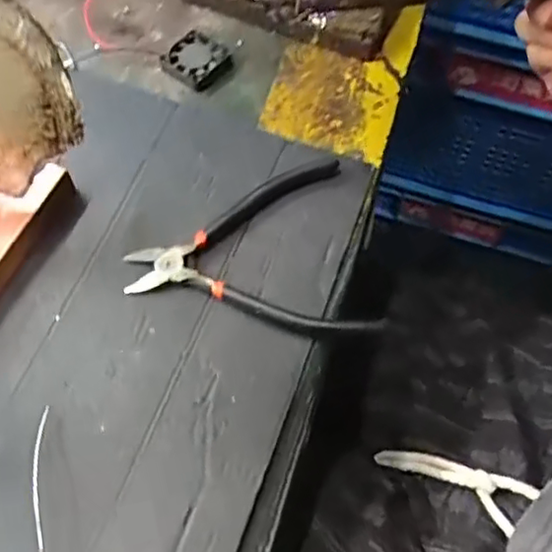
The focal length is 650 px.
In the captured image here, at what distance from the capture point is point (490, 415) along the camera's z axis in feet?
1.467

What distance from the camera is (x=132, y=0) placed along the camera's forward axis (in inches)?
19.56

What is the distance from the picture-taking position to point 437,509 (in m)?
0.415

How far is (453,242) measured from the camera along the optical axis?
102.1 cm

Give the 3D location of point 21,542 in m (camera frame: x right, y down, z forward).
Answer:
(-0.128, 0.134, 0.320)

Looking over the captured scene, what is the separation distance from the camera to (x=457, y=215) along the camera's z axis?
38.18 inches

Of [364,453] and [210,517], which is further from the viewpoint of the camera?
[364,453]

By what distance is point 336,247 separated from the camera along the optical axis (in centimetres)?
40.4

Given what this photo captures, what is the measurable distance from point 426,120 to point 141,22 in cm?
43.2

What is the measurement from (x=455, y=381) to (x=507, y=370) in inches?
1.49

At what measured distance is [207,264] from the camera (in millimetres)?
398

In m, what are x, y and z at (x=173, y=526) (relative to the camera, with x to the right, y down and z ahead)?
(-0.052, 0.127, 0.326)

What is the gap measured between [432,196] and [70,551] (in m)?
0.749

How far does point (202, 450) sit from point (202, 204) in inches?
6.65

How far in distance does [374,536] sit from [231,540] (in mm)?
111

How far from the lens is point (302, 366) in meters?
0.370

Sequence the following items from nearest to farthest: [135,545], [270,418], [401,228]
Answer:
[135,545], [270,418], [401,228]

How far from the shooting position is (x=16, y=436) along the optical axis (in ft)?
1.139

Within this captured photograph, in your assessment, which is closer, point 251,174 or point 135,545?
point 135,545

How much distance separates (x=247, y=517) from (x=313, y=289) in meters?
0.135

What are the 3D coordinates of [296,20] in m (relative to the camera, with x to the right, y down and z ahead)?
(0.015, -0.191, 0.484)

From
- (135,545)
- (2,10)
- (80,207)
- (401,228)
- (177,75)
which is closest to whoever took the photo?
(2,10)
